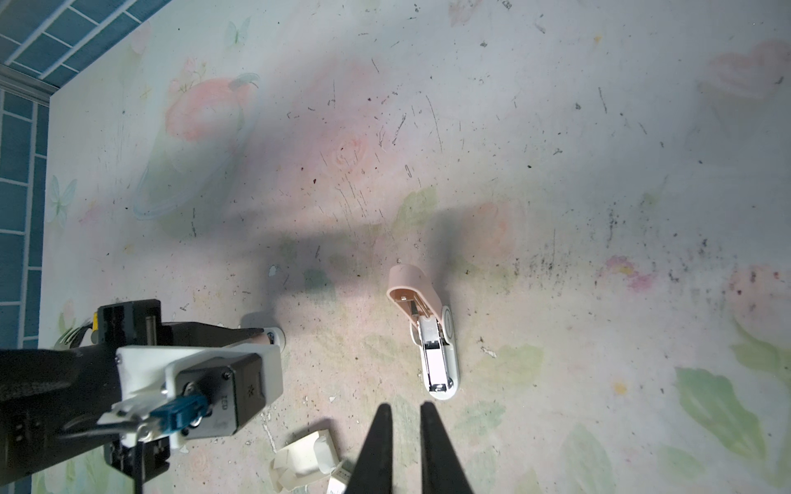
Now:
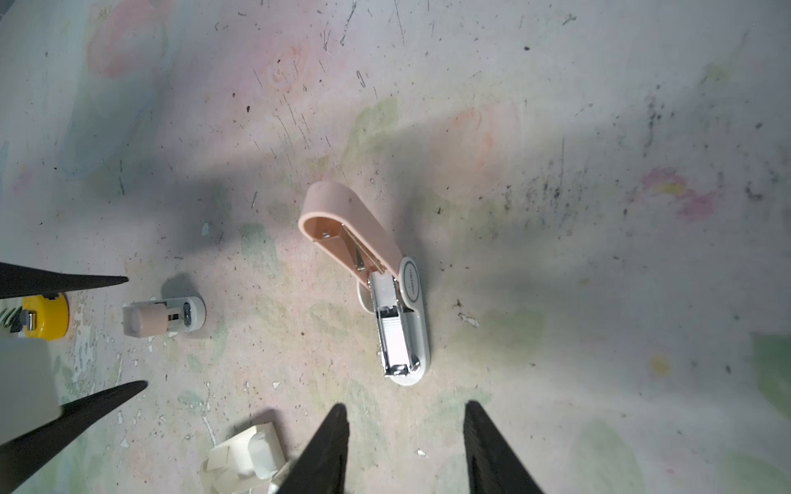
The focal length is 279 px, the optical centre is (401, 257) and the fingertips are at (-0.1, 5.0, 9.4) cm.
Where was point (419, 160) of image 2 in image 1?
[452, 234]
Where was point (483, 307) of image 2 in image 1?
[499, 343]
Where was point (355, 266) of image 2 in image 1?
[411, 313]
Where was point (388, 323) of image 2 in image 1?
[431, 353]
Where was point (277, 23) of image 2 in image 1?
[341, 121]
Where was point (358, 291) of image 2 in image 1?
[410, 329]
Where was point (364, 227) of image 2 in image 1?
[426, 292]
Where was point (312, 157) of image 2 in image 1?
[368, 223]
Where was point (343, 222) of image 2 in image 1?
[417, 292]
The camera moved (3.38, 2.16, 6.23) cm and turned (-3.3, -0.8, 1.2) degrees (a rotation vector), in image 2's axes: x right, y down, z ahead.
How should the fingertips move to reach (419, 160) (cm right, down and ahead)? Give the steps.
Same point in image 1: (452, 234)
Lens distortion: small, but non-square pixels can throw off triangulation
Estimated depth ~ 16.3 cm
Right of the camera ~ 1.1 cm
Down from the camera ~ -5.3 cm
From the fingertips = (right, down, depth) - fingertips = (1.1, -5.3, 16.3) - (-0.1, 5.0, 9.4) = (1.2, -10.3, 6.9) cm
If I closed now, would that point be between the fingertips? no
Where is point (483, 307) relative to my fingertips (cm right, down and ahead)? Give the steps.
Same point in image 1: (499, 343)
Lens distortion: small
Corrected for the turn = (499, 343) rotated by (3.3, 0.8, -1.2) degrees = (503, 324)
Disparity in x = 503 - 483 = 20 px
Pixels from centre = 503 - 401 = 102 px
Depth = (focal length * move right - pixels from centre * move ahead) / disparity = (279 * 3.38 - 102 * 6.23) / 20 = (943.02 - 635.46) / 20 = 307.56 / 20 = 15.4 cm
Right of the camera ~ 4.5 cm
Down from the camera ~ 2.6 cm
From the fingertips = (right, down, depth) - fingertips = (4.5, 2.6, 15.4) - (-0.1, 5.0, 9.4) = (4.6, -2.4, 6.0) cm
If I closed now, would that point be between the fingertips? no
